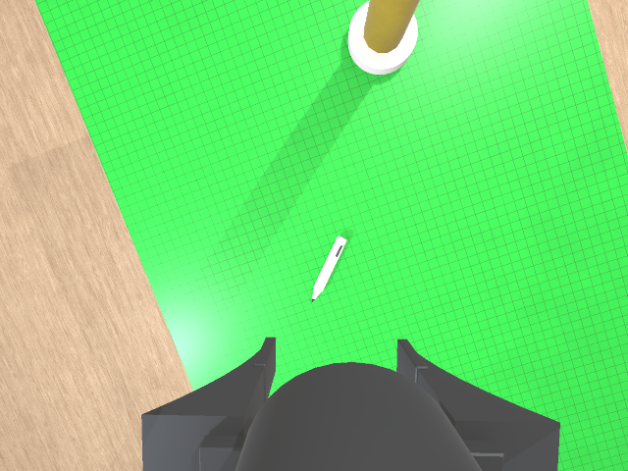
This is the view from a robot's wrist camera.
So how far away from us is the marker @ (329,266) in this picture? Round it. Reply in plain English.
From the viewpoint of this photo, the marker @ (329,266) is 43 cm away.
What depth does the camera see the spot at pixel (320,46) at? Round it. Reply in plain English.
Seen from the camera, the spot at pixel (320,46) lies at a depth of 41 cm.
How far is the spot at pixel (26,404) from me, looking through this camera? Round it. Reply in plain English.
The spot at pixel (26,404) is at a depth of 143 cm.
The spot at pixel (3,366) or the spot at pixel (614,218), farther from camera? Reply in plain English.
Of the spot at pixel (3,366) and the spot at pixel (614,218), the one farther from the camera is the spot at pixel (3,366).
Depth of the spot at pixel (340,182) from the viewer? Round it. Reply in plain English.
In camera coordinates, the spot at pixel (340,182) has a depth of 43 cm.
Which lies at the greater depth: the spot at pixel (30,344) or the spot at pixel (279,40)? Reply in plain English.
Checking the spot at pixel (30,344) against the spot at pixel (279,40), the farther from the camera turns out to be the spot at pixel (30,344).
